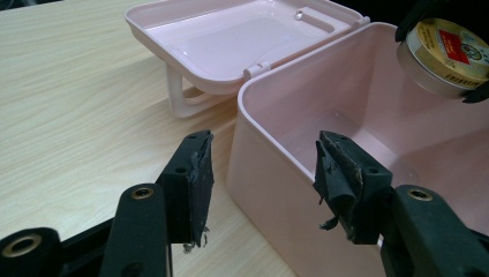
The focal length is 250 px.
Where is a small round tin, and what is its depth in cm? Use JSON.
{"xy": [442, 52], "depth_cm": 18.5}
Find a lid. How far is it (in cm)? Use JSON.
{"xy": [223, 40], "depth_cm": 26.5}
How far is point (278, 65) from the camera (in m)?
0.197
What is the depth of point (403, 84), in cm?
27.4
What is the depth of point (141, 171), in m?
0.256
